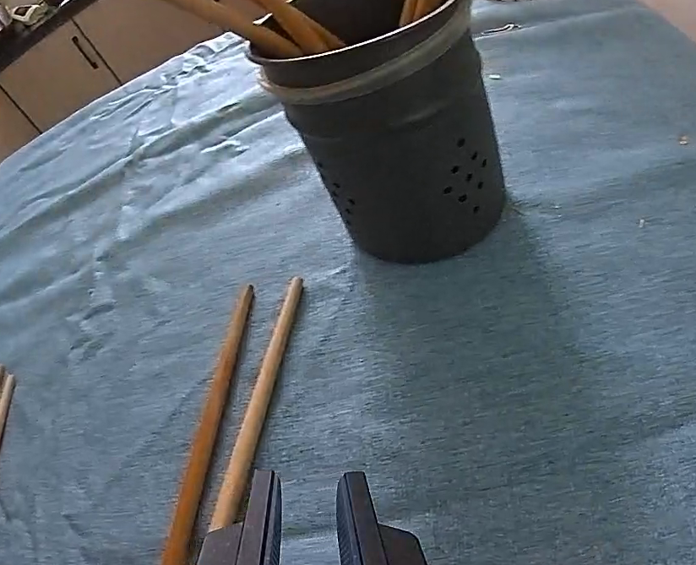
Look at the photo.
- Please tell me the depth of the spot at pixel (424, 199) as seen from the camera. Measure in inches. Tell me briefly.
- The camera sees the spot at pixel (424, 199) at a depth of 7.4 inches.
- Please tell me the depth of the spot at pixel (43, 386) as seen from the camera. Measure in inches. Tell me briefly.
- The camera sees the spot at pixel (43, 386) at a depth of 9.8 inches.
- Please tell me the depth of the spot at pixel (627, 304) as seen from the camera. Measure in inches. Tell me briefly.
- The camera sees the spot at pixel (627, 304) at a depth of 6.7 inches.
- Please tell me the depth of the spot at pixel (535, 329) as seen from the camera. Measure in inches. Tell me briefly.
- The camera sees the spot at pixel (535, 329) at a depth of 7.0 inches.
